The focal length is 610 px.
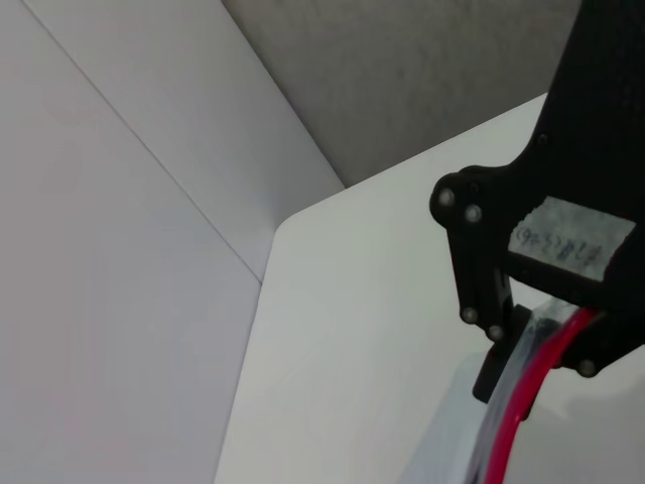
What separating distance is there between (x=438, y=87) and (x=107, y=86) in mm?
495

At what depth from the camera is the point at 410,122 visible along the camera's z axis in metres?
0.905

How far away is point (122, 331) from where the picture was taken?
45.0 centimetres

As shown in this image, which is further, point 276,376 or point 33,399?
point 276,376

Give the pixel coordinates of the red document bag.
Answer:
(529, 388)

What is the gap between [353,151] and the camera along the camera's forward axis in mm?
948

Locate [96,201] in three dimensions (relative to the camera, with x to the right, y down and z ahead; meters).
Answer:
(-0.167, -0.033, 0.469)

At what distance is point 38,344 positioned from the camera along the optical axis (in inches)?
15.14

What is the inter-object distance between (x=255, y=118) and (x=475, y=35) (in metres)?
0.308

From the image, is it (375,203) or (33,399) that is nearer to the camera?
(33,399)

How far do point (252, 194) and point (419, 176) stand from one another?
207mm

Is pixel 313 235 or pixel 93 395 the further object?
pixel 313 235

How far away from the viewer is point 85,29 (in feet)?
1.699

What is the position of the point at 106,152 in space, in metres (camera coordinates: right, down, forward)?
(-0.168, -0.074, 0.496)

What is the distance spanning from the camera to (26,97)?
43.9 centimetres

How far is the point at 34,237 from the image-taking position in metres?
0.407

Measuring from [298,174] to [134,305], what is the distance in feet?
1.374

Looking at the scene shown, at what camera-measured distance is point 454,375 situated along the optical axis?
0.395 m
